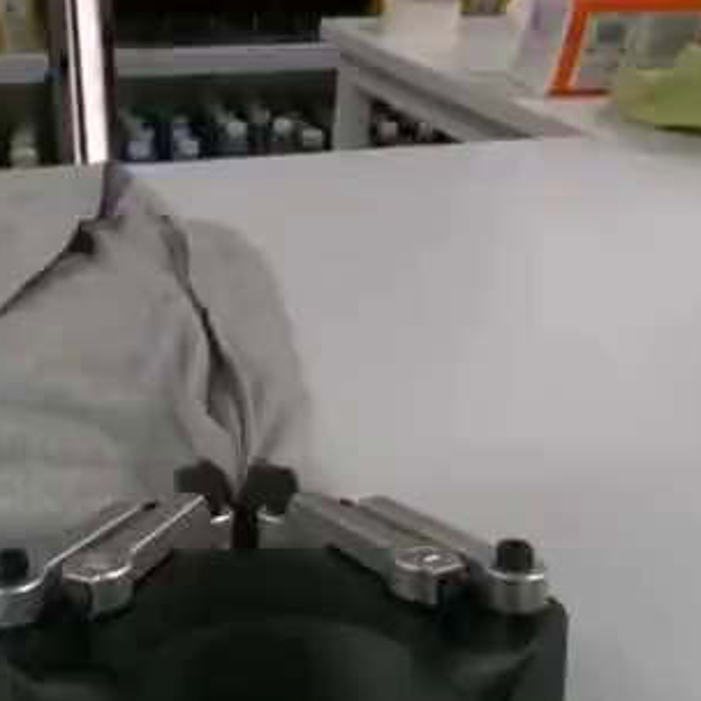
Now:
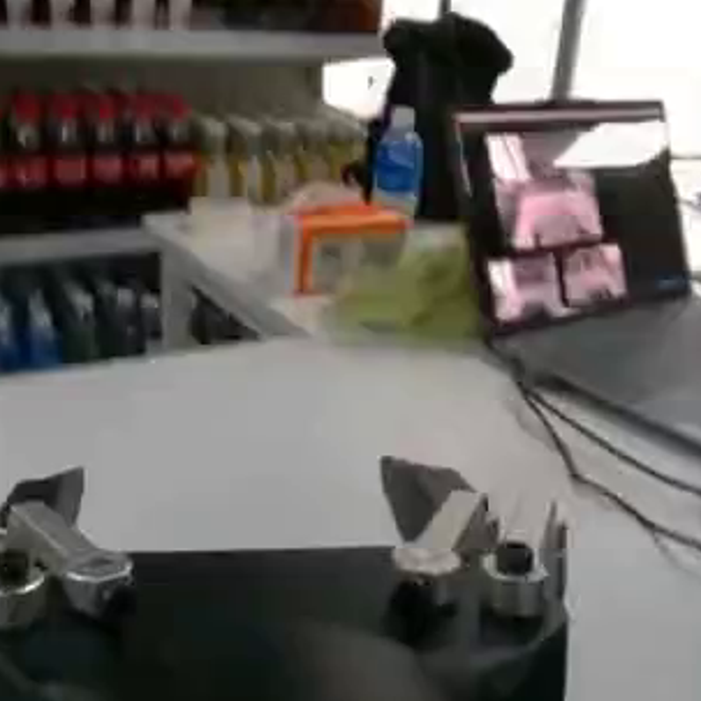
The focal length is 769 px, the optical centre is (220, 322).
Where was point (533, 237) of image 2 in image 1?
out of view
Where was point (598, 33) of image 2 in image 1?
out of view
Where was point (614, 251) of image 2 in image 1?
out of view
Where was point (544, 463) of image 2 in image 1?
out of view
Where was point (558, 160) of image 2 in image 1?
out of view
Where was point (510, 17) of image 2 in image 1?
out of view
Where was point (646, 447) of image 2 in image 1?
out of view
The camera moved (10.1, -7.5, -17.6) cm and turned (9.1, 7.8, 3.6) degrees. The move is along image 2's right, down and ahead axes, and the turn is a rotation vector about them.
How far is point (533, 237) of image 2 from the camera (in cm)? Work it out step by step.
Match in image 1: out of view, so can't triangulate
Depth by eye ≈ 78.2 cm
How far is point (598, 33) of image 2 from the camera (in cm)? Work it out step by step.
Match in image 1: out of view, so can't triangulate
Depth by eye ≈ 255.0 cm
